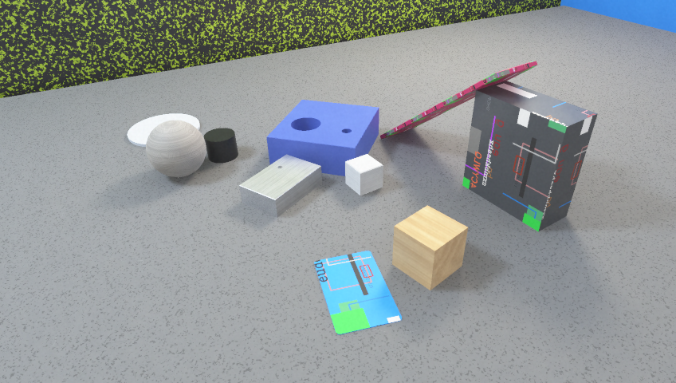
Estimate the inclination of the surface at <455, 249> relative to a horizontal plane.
90°
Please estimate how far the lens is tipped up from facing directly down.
56°
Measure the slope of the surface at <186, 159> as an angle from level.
90°
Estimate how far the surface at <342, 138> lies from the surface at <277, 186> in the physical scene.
10 centimetres
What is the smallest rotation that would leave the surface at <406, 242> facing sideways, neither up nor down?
0°
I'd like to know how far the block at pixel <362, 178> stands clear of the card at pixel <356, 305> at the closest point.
9 centimetres
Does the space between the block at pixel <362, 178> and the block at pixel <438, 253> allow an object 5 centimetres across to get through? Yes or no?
Yes
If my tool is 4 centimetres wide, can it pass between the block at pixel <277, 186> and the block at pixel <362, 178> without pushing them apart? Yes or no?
No
